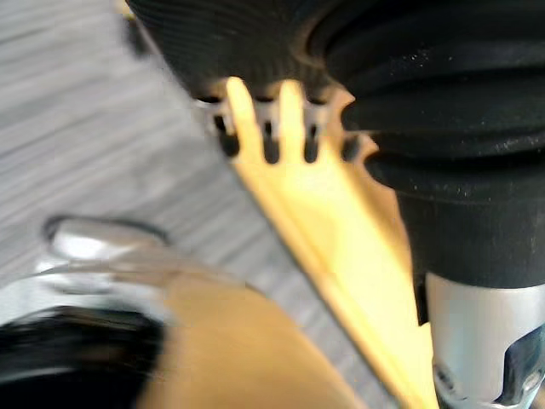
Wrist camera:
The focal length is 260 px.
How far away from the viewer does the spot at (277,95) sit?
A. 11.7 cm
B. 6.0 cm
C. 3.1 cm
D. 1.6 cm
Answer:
A
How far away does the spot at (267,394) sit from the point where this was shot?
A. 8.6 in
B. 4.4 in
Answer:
B
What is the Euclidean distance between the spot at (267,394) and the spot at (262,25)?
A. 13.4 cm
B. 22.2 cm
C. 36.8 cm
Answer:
A
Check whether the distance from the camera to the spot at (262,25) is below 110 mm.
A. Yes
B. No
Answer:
A
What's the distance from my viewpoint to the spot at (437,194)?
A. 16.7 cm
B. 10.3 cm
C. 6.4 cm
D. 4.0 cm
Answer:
C
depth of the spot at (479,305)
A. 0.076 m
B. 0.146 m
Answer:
A
